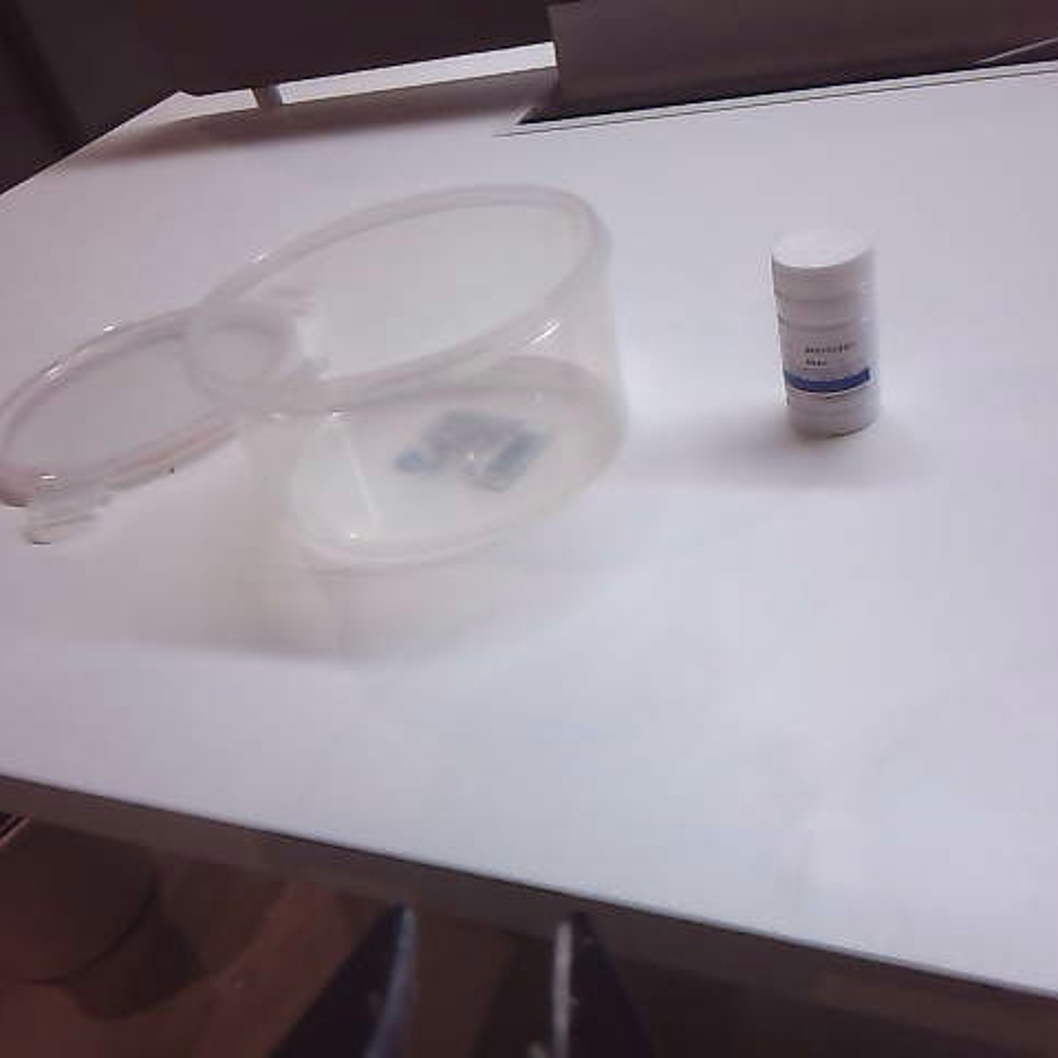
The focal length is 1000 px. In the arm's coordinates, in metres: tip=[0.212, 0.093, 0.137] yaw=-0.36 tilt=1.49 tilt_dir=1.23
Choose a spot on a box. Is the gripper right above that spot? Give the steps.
Box: pixel (433, 375)
Spot straight below the gripper: below the picture
Gap right in the picture ≈ -0.051 m
Gap up in the picture ≈ 0.216 m
Picture right, in the arm's axes = (cos(yaw), sin(yaw)) = (cos(-0.36), sin(-0.36)) = (0.936, -0.352)
Picture up, in the arm's axes = (-sin(yaw), cos(yaw)) = (0.352, 0.936)
Move = gap right × picture right + gap up × picture up = -0.051 × (0.936, -0.352) + 0.216 × (0.352, 0.936) = (0.028, 0.220) m
Goal = tip + move = (0.212, 0.093) + (0.028, 0.220) = (0.240, 0.313) m
Distance to move = √(0.028² + 0.220²) = 0.222 m
Lined up (within 0.02 m)? 0.222 ≥ 0.02, so no
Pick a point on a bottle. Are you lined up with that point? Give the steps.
Bottle: pixel (825, 336)
Spot straight below the gripper: below the picture
Gap right in the picture ≈ 0.068 m
Gap up in the picture ≈ 0.246 m
Picture right, in the arm's axes = (cos(yaw), sin(yaw)) = (cos(-0.36), sin(-0.36)) = (0.936, -0.352)
Picture up, in the arm's axes = (-sin(yaw), cos(yaw)) = (0.352, 0.936)
Move = gap right × picture right + gap up × picture up = 0.068 × (0.936, -0.352) + 0.246 × (0.352, 0.936) = (0.150, 0.206) m
Goal = tip + move = (0.212, 0.093) + (0.150, 0.206) = (0.362, 0.299) m
Distance to move = √(0.150² + 0.206²) = 0.255 m
Lined up (within 0.02 m)? 0.255 ≥ 0.02, so no
